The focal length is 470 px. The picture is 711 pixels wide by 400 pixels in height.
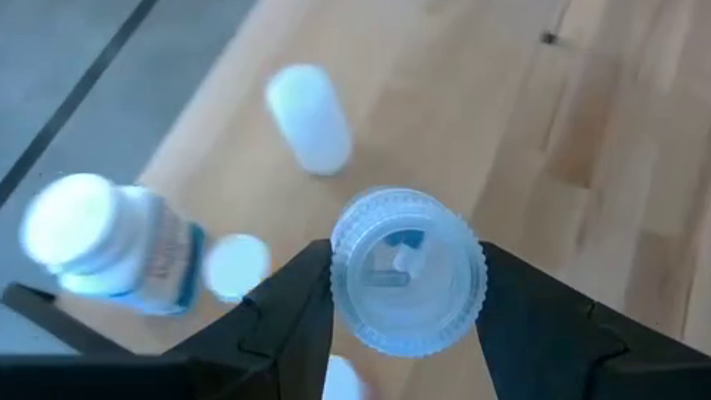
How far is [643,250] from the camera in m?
0.37

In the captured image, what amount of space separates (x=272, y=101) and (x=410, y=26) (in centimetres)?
13.1

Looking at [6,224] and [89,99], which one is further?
[89,99]

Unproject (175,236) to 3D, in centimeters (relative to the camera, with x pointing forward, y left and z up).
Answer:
(22.4, 8.5, -1.7)

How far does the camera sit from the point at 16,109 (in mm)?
1708

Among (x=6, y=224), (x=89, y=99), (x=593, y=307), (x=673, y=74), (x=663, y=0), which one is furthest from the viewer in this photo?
(x=89, y=99)

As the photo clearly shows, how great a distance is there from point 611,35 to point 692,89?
9.1cm

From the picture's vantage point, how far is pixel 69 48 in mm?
1789

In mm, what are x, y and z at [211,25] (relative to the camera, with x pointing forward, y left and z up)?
(1704, 524, 637)

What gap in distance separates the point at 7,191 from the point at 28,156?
13.2 cm

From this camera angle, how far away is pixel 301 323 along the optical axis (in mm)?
68

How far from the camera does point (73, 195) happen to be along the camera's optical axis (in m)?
0.19

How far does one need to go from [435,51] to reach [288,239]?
0.15 meters

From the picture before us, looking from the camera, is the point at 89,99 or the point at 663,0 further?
the point at 89,99

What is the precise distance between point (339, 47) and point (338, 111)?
3.54 inches

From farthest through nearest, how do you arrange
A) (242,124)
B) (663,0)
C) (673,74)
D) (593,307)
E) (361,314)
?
(663,0), (673,74), (242,124), (361,314), (593,307)

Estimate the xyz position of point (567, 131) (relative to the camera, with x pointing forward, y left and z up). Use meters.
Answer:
(0.419, -0.193, 0.062)

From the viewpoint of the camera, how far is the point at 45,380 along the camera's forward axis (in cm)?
3.5

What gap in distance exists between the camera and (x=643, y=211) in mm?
379

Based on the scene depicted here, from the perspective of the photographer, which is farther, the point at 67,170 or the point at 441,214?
the point at 67,170

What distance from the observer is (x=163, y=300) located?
22.3cm

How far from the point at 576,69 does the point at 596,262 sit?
0.19 metres

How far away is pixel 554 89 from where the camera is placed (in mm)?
439
